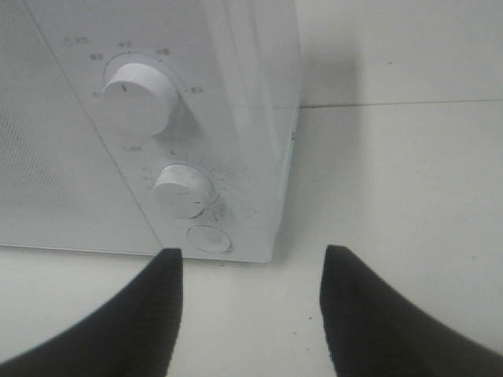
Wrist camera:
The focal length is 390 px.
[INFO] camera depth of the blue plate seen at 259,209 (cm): Blue plate not found
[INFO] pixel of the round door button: 210,238
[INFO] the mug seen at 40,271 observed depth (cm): Not in this picture
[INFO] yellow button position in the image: Not found
